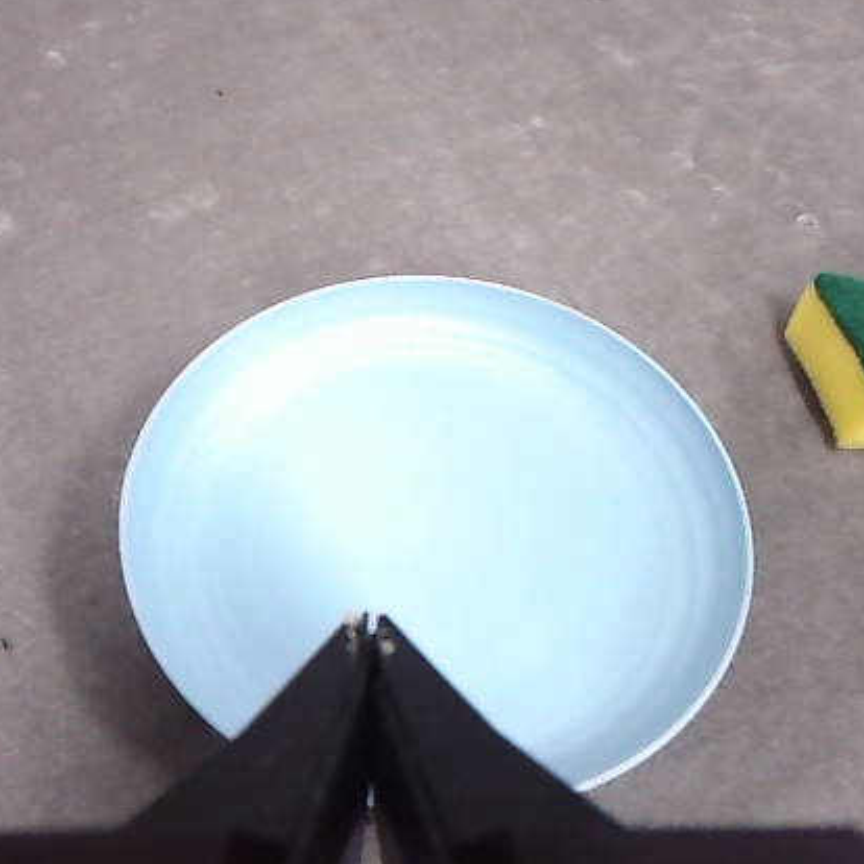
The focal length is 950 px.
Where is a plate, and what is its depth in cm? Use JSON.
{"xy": [451, 456], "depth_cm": 34.3}
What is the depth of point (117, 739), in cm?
28.3
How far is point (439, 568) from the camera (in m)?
0.316
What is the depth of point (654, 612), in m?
0.307
